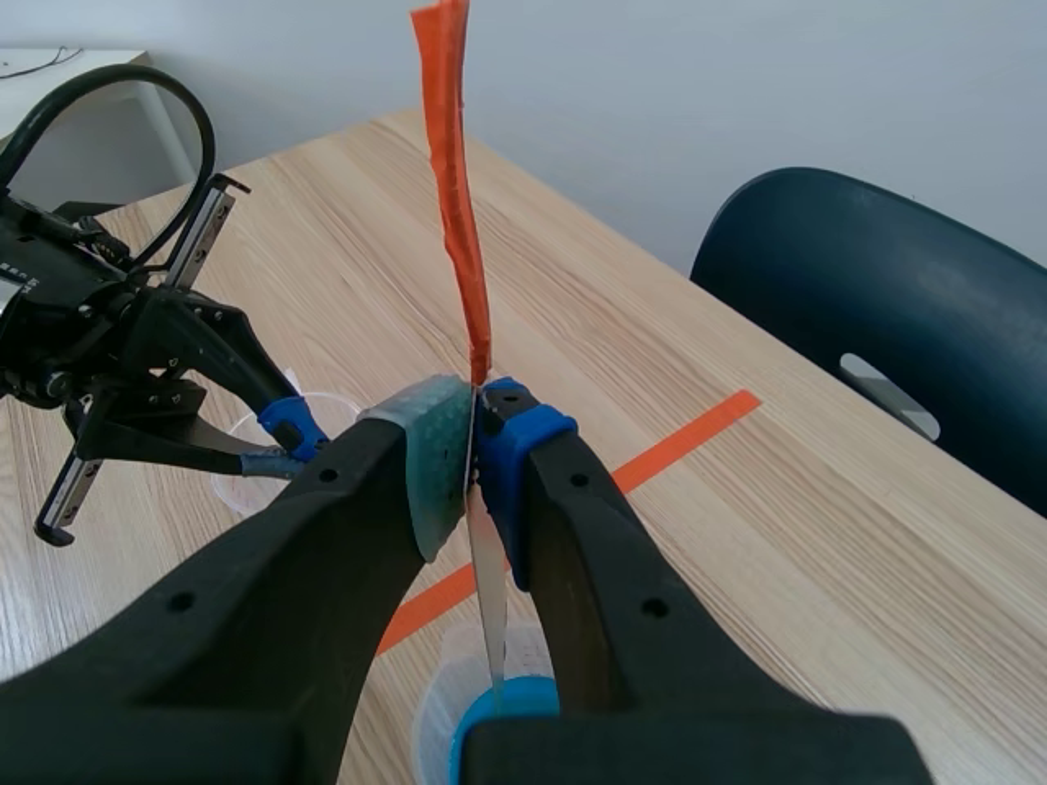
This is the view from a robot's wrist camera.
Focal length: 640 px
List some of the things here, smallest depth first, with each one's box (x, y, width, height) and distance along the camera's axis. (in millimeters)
- orange tape strip: [378, 389, 383, 265]; 406 mm
- clear plastic cup: [211, 392, 149, 125]; 517 mm
- dark blue chair: [690, 168, 357, 347]; 527 mm

